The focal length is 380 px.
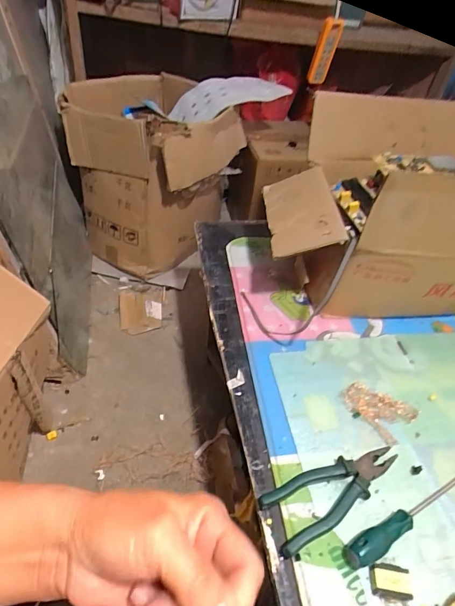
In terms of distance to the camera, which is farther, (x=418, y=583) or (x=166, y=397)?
(x=166, y=397)

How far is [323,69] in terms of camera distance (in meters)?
1.321

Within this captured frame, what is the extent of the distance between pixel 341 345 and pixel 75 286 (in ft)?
2.228

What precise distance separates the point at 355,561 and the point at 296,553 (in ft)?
0.214

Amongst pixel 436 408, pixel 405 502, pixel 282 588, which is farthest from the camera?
pixel 436 408

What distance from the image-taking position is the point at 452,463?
539 millimetres

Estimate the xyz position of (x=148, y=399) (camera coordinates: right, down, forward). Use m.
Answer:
(-0.185, 0.226, 0.890)

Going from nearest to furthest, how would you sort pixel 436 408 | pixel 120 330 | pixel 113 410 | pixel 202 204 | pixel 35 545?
1. pixel 35 545
2. pixel 436 408
3. pixel 113 410
4. pixel 120 330
5. pixel 202 204

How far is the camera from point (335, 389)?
0.612m

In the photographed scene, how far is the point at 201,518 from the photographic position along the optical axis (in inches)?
8.81

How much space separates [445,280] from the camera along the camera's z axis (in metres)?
0.658

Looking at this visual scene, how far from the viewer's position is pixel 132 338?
40.30 inches

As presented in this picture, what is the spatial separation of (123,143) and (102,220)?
23.5 centimetres

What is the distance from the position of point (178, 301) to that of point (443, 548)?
0.859 metres

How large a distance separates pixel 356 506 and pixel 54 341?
2.072ft

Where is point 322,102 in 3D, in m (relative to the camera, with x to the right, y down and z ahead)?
(0.188, -0.394, 0.751)

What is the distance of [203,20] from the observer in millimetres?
1198

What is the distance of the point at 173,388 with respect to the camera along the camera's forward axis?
90.7 cm

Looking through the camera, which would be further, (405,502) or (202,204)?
(202,204)

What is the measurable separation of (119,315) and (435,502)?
33.20 inches

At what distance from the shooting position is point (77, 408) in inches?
33.83

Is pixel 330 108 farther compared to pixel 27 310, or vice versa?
pixel 330 108

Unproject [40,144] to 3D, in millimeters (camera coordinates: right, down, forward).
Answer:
(-449, -381, 917)
